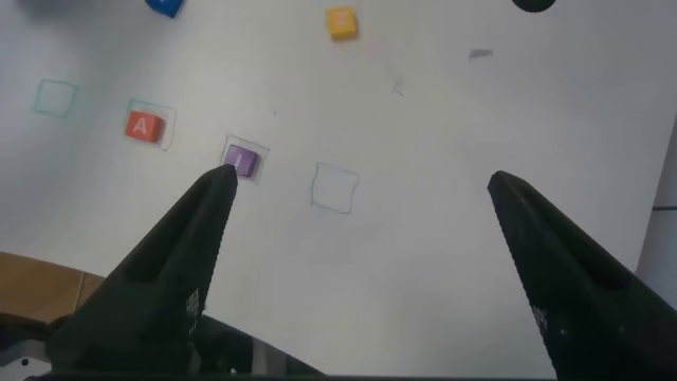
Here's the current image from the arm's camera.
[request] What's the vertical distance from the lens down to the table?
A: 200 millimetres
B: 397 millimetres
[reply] B
